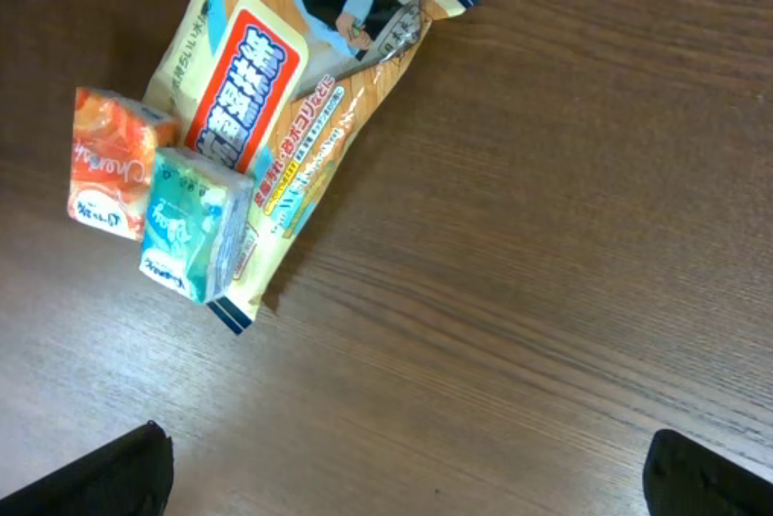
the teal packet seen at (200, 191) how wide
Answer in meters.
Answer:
About 0.051 m.
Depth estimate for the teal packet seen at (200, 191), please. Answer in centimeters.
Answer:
The depth is 25.0 cm.
